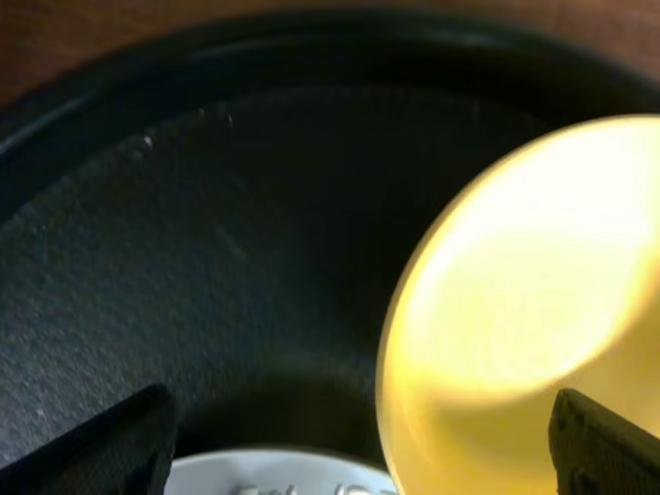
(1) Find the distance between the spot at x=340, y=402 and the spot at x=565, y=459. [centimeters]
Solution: about 7.7 cm
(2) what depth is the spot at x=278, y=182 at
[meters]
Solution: about 0.145 m
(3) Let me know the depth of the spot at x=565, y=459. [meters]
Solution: about 0.085 m
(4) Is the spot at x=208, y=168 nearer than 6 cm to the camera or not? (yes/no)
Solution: no
